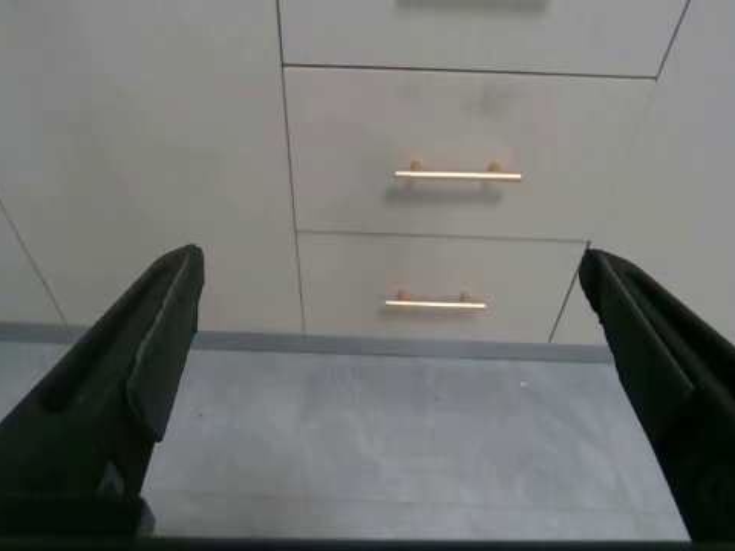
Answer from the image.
depth from camera for pixel [13, 40]
(A) 1.117 meters (B) 0.517 meters
B
Which one is farther, camera-wise: pixel [190, 182] or pixel [590, 61]?
(A) pixel [190, 182] (B) pixel [590, 61]
A
What's the as-the-crow-flies distance from pixel [548, 466] to pixel [424, 167]?
(A) 0.302 meters (B) 0.498 meters
B
Give the depth of pixel [178, 25] relative to the camera.
(A) 0.504 meters (B) 0.359 meters (C) 0.709 meters
A
